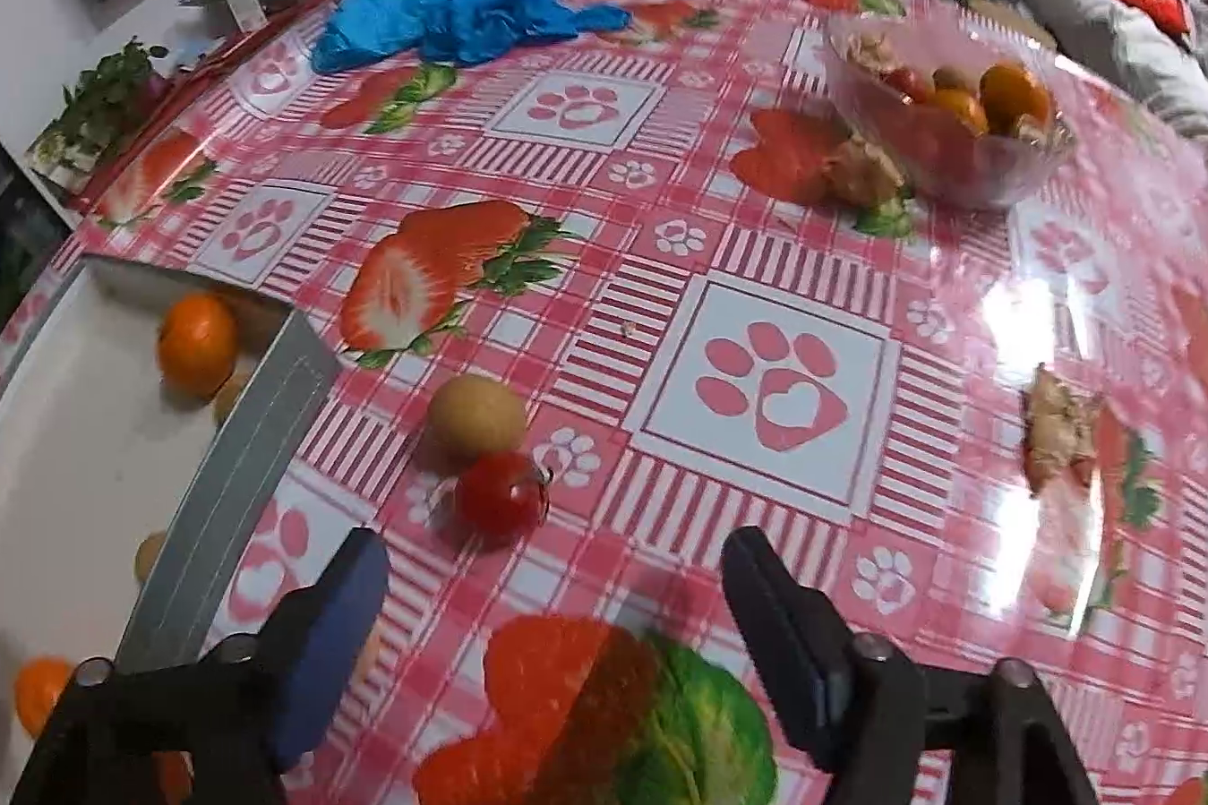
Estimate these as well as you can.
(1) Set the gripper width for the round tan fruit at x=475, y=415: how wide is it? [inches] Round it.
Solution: 1 inch.
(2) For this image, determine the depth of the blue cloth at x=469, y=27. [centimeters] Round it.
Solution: 30 centimeters.
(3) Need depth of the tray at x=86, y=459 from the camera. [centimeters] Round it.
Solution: 19 centimeters.
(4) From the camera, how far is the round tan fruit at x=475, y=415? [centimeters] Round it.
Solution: 15 centimeters.
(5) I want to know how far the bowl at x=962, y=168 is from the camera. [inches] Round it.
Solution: 6 inches.
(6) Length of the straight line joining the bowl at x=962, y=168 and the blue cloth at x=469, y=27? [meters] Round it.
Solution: 0.30 meters.
